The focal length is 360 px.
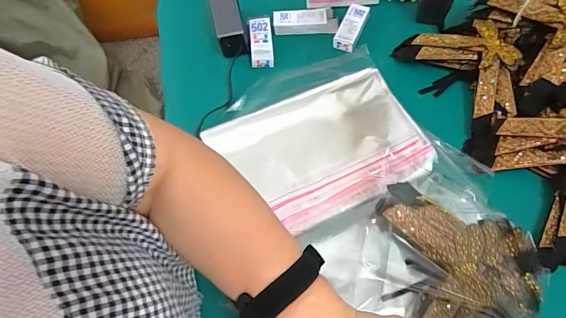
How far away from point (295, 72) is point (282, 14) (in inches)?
4.71

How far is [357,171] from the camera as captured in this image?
54.8 centimetres

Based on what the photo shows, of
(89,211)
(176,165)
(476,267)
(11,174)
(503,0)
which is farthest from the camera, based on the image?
(503,0)

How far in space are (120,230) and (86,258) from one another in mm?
47

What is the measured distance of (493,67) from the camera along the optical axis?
0.568 m

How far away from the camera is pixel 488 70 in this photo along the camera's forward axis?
0.568m

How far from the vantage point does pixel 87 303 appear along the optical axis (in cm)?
20.5

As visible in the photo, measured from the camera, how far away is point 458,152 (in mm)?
542

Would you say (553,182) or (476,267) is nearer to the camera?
(476,267)

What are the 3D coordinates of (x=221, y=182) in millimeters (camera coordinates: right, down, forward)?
(-46, 19, 299)

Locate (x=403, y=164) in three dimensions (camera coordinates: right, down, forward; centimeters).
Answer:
(19.0, 0.9, 54.3)

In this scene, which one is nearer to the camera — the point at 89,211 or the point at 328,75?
the point at 89,211

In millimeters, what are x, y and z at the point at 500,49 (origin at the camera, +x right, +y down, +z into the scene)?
(368, -185, 572)

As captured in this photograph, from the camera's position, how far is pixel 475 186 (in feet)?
1.698

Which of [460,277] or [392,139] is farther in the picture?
[392,139]

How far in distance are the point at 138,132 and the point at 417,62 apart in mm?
521

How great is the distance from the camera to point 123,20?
162.1cm

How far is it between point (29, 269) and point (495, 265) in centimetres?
41.3

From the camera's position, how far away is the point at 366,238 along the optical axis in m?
0.514

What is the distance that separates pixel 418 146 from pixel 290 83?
250 mm

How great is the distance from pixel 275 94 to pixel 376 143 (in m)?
0.194

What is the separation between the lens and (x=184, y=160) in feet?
0.959

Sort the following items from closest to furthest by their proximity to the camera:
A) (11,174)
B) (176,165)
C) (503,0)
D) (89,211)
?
(11,174)
(89,211)
(176,165)
(503,0)
